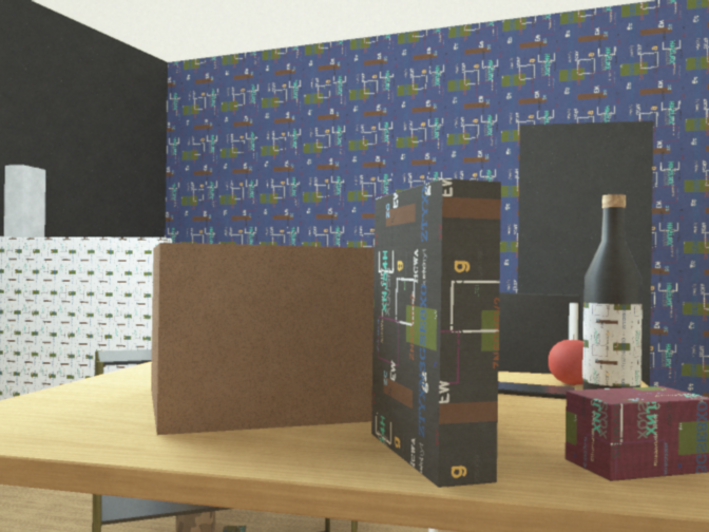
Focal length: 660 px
How much distance separates the camera from pixel 560,348 in m? Leave out the unit.
Answer: 1.120
What's the z-distance of pixel 635,365 from the camera in m? Leave out the unit.
Answer: 0.902
how much deeper in the frame is the phone @ 533,390 than pixel 639,413
[m] Leave out the unit.
Answer: 0.410
Give me the depth of the box @ 438,328. [m] Leave out the unit.
Answer: 0.595
Compare the depth of the bottle @ 612,307 and pixel 604,450. Which is farther?
Answer: bottle @ 612,307
